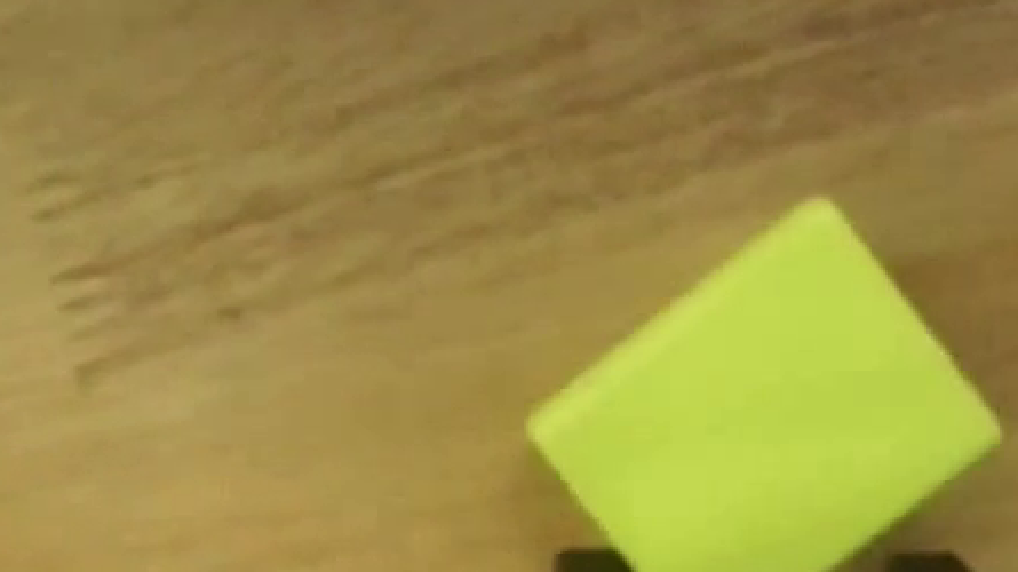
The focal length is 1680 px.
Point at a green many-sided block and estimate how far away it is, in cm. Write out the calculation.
Pixel: (772, 424)
Opposite edges: (611, 544), (913, 314)
Size in the image = sqrt((913 - 611)^2 + (544 - 314)^2) = 380 px
Physical size ≈ 3.4 cm
Depth = focal length * physical size / size in the image = 1680 * 3.4 / 380 = 15.0 cm
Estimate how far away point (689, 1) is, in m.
0.171
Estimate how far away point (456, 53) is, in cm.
17.2
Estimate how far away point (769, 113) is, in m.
0.173
